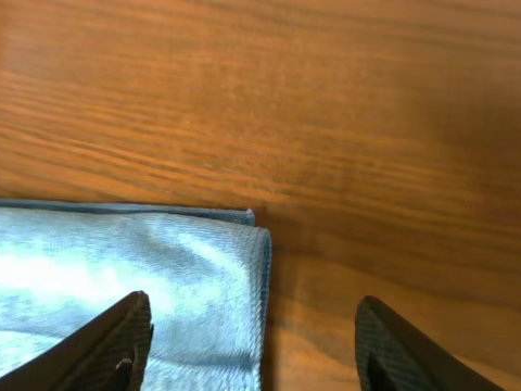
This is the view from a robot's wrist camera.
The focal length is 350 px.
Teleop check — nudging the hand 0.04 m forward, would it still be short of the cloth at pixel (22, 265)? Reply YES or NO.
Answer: YES
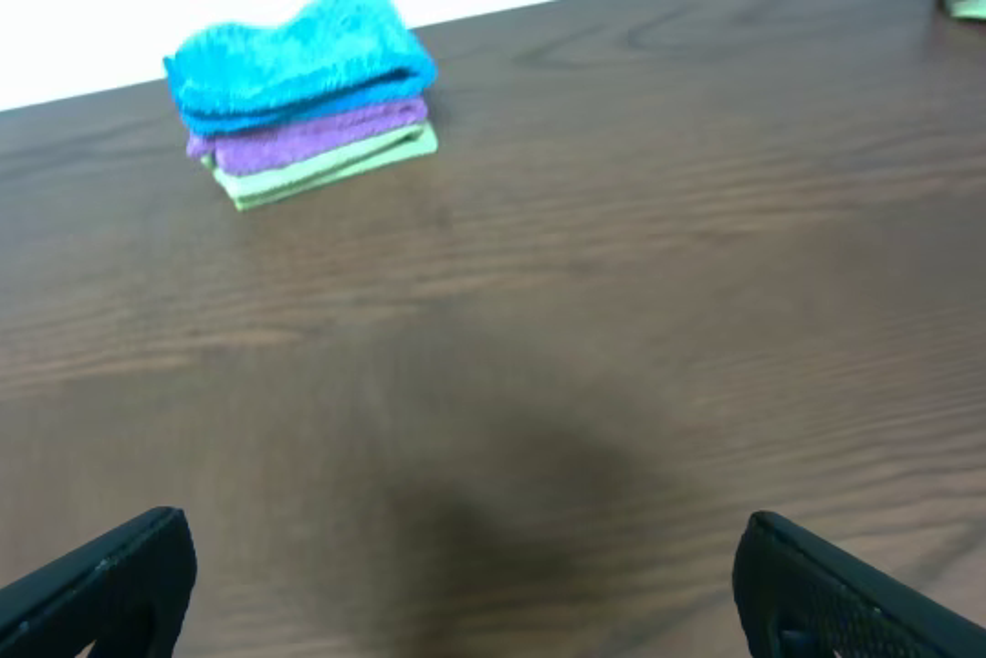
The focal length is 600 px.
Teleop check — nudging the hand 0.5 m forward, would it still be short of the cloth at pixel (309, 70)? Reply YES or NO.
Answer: NO
